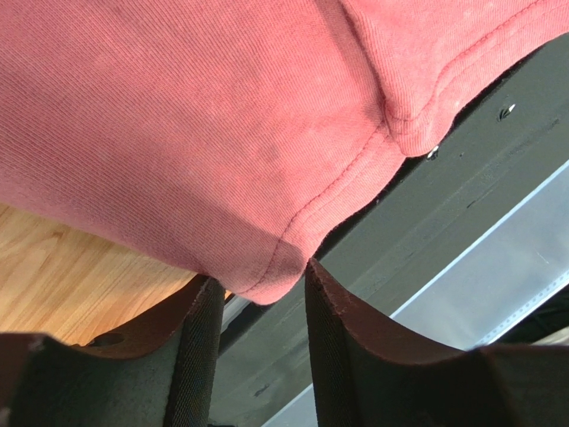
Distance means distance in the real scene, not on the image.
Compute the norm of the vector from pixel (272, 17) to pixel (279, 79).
1.6 centimetres
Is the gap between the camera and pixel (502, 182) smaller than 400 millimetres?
Yes
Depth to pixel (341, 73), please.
11.2 centimetres
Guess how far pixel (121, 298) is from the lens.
13.4 centimetres
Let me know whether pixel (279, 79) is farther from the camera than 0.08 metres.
Yes
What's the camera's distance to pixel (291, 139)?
12.0 centimetres
